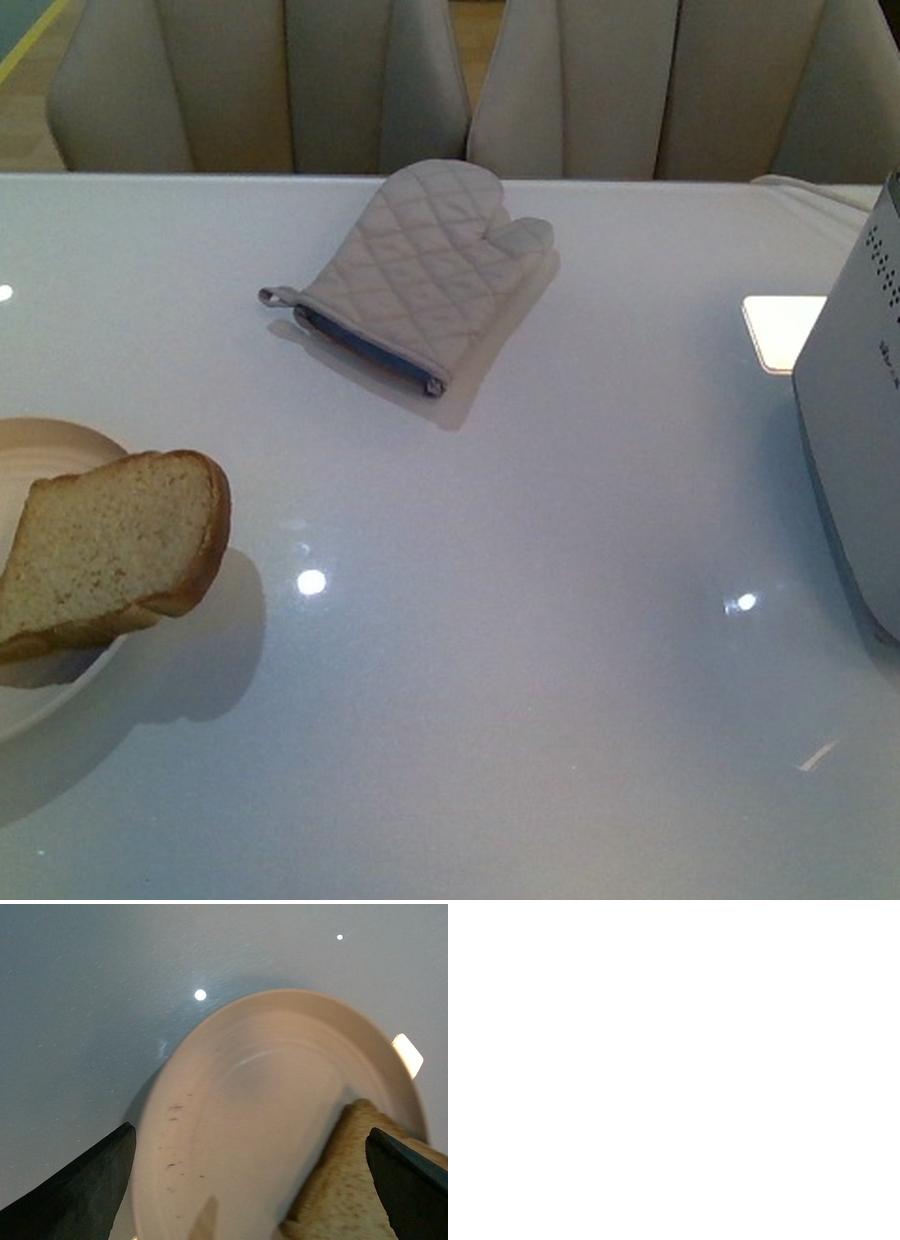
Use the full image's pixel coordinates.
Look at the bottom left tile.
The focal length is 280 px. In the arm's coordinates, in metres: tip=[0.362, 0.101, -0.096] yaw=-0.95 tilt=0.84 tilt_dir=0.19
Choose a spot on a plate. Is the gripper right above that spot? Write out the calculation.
Plate: at (238, 1114)
Where the gripper would land: (184, 1135)
Offset right in the picture ~ 0.035 m
Offset up in the picture ~ 0.013 m
Picture right, in the arm's axes = (cos(yaw), sin(yaw)) = (cos(-0.95), sin(-0.95)) = (0.582, -0.813)
Picture up, in the arm's axes = (-sin(yaw), cos(yaw)) = (0.813, 0.582)
Move = offset right * picture right + offset up * picture up = 0.035 * (0.582, -0.813) + 0.013 * (0.813, 0.582) = (0.031, -0.021) m
Target = tip + move = (0.362, 0.101) + (0.031, -0.021) = (0.393, 0.080) m
Length of the move = sqrt(0.031**2 + (-0.021)**2) = 0.037 m
Lined up (within 0.02 m)? 0.037 >= 0.02, so no
